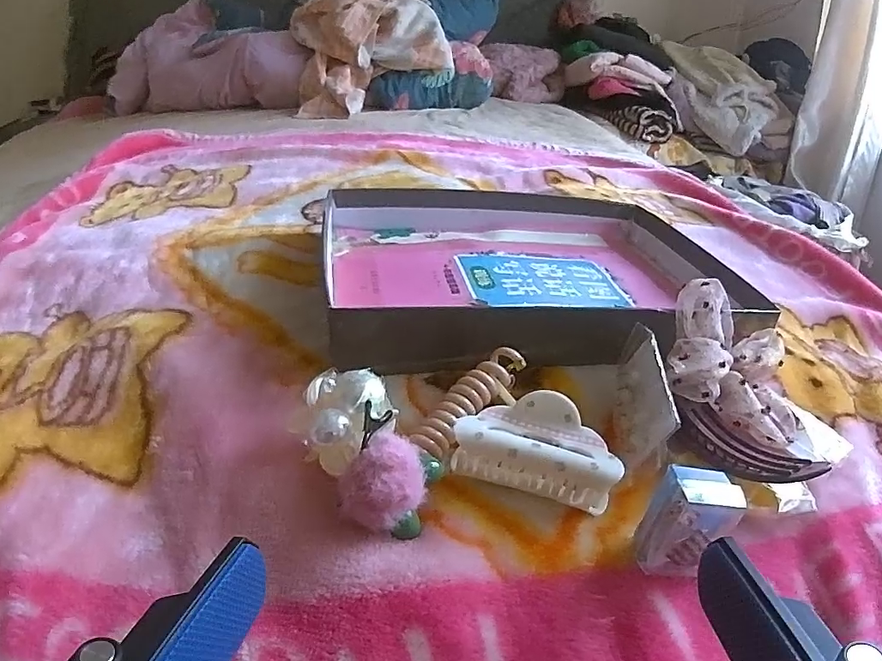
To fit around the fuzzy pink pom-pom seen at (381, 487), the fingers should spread 0.039 m.
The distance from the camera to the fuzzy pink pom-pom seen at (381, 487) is 0.195 m.
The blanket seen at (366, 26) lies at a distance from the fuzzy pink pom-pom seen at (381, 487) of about 1.275 m.
